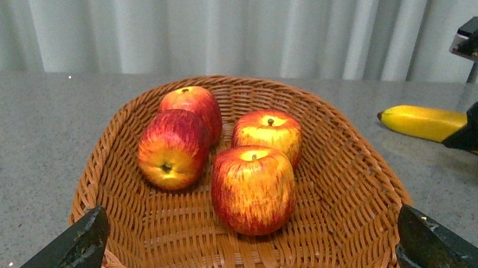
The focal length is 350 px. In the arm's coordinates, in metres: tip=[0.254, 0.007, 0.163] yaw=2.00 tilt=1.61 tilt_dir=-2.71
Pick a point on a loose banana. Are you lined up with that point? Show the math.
Loose banana: at (424, 122)
Spot straight below the gripper: below the picture
Error right in the picture ≈ 0.262 m
Error up in the picture ≈ 0.322 m
Picture right, in the arm's axes = (cos(yaw), sin(yaw)) = (cos(2.00), sin(2.00)) = (-0.416, 0.909)
Picture up, in the arm's axes = (-sin(yaw), cos(yaw)) = (-0.909, -0.416)
Move = error right * picture right + error up * picture up = 0.262 * (-0.416, 0.909) + 0.322 * (-0.909, -0.416) = (-0.402, 0.104) m
Target = tip + move = (0.254, 0.007) + (-0.402, 0.104) = (-0.148, 0.111) m
Length of the move = sqrt((-0.402)^2 + 0.104^2) = 0.415 m
Lined up (within 0.02 m)? 0.415 >= 0.02, so no
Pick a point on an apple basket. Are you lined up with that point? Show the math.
Apple basket: at (346, 186)
Spot straight below the gripper: below the picture
Error right in the picture ≈ 0.106 m
Error up in the picture ≈ 0.165 m
Picture right, in the arm's axes = (cos(yaw), sin(yaw)) = (cos(2.00), sin(2.00)) = (-0.416, 0.909)
Picture up, in the arm's axes = (-sin(yaw), cos(yaw)) = (-0.909, -0.416)
Move = error right * picture right + error up * picture up = 0.106 * (-0.416, 0.909) + 0.165 * (-0.909, -0.416) = (-0.194, 0.028) m
Target = tip + move = (0.254, 0.007) + (-0.194, 0.028) = (0.060, 0.035) m
Length of the move = sqrt((-0.194)^2 + 0.028^2) = 0.196 m
Lined up (within 0.02 m)? 0.196 >= 0.02, so no
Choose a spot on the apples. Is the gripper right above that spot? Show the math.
Apples: at (253, 190)
Spot straight below the gripper: below the picture
Error right in the picture ≈ 0.020 m
Error up in the picture ≈ 0.128 m
Picture right, in the arm's axes = (cos(yaw), sin(yaw)) = (cos(2.00), sin(2.00)) = (-0.416, 0.909)
Picture up, in the arm's axes = (-sin(yaw), cos(yaw)) = (-0.909, -0.416)
Move = error right * picture right + error up * picture up = 0.020 * (-0.416, 0.909) + 0.128 * (-0.909, -0.416) = (-0.125, -0.035) m
Target = tip + move = (0.254, 0.007) + (-0.125, -0.035) = (0.129, -0.028) m
Length of the move = sqrt((-0.125)^2 + (-0.035)^2) = 0.130 m
Lined up (within 0.02 m)? 0.130 >= 0.02, so no
